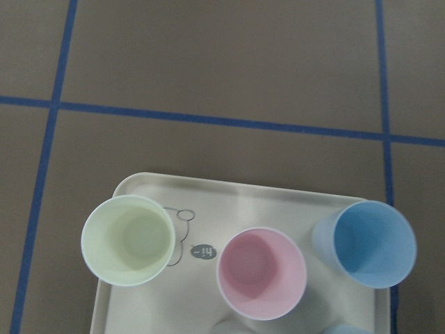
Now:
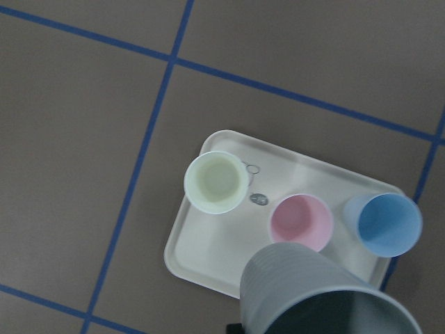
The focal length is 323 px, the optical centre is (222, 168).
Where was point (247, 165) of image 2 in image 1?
[178, 212]
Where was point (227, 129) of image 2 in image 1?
[139, 171]
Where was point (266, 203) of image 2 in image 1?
[214, 255]
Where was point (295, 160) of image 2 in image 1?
[236, 192]
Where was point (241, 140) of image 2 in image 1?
[162, 183]
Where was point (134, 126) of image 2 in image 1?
[17, 191]
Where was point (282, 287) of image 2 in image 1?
out of view
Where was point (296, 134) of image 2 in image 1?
[230, 161]
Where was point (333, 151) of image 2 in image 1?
[279, 172]
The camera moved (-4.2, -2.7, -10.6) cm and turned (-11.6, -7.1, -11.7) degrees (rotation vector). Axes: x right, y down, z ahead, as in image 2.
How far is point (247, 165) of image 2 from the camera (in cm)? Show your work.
Match in image 1: (178, 212)
Lens distortion: small
With the camera's turn undone = (178, 212) rotated by (11.6, 7.1, 11.7) degrees = (217, 141)
Disparity in x = 217 - 247 = -30 px
Pixels from centre = 217 - 222 = -5 px
Depth = (focal length * move right - pixels from centre * move ahead) / disparity = (323 * (-4.2) - (-5) * (-10.6)) / (-30) = (-1356.6 - 53) / (-30) = -1409.6 / (-30) = 47.0 cm
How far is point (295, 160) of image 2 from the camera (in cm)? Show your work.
Match in image 1: (236, 192)
Lens distortion: small
With the camera's turn undone = (236, 192) rotated by (11.6, 7.1, 11.7) degrees = (278, 133)
Disparity in y = 133 - 160 = -27 px
Pixels from centre = 133 - 168 = -35 px
Depth = (focal length * move down - pixels from centre * move ahead) / disparity = (323 * (-2.7) - (-35) * (-10.6)) / (-27) = (-872.1 - 371) / (-27) = -1243.1 / (-27) = 46.0 cm
